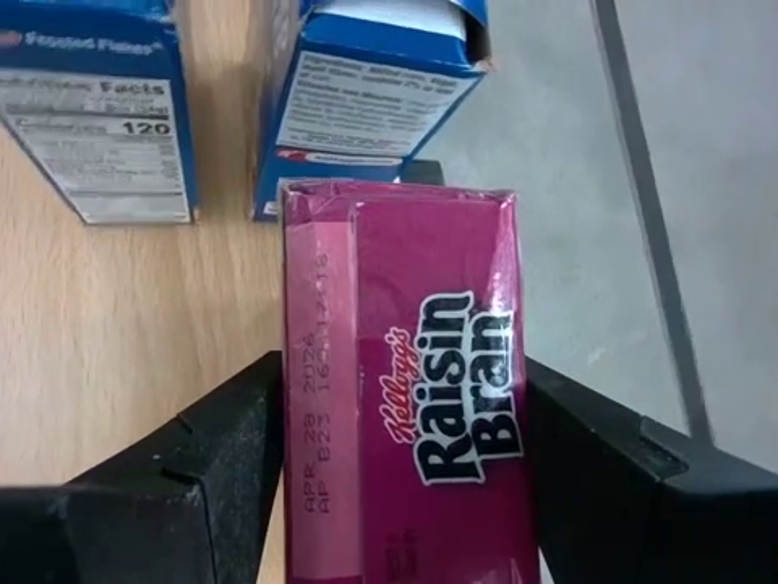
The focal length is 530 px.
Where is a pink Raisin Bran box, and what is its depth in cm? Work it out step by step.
Position in the image: (406, 469)
Opposite edges: (288, 384), (524, 381)
Apparent span = √((524 − 288)² + (384 − 381)²) = 236 px
Real span ≈ 3.9 cm
Depth = focal length × real span ÷ apparent span = 530 × 3.9 ÷ 236 = 8.8 cm
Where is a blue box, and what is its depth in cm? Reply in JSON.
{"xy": [70, 64], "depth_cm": 9.8}
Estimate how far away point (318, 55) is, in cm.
10.0
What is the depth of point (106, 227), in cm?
19.5
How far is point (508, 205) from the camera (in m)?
0.09
